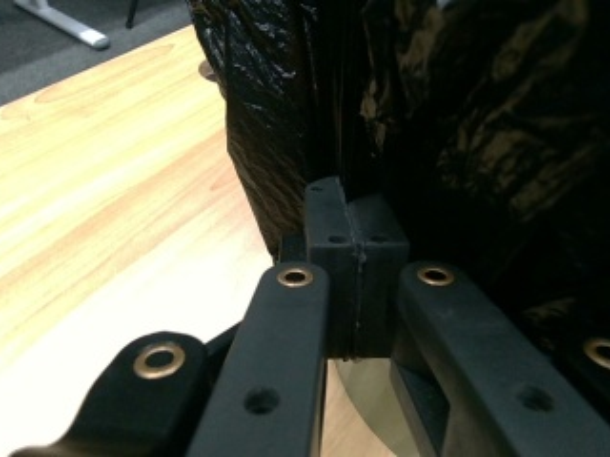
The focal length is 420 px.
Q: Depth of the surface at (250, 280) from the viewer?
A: about 0.243 m
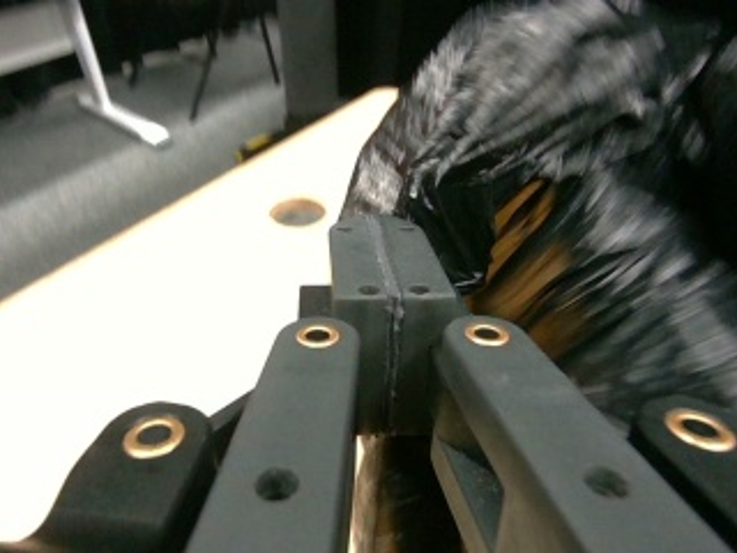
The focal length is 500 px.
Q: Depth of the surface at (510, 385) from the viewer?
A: about 0.068 m
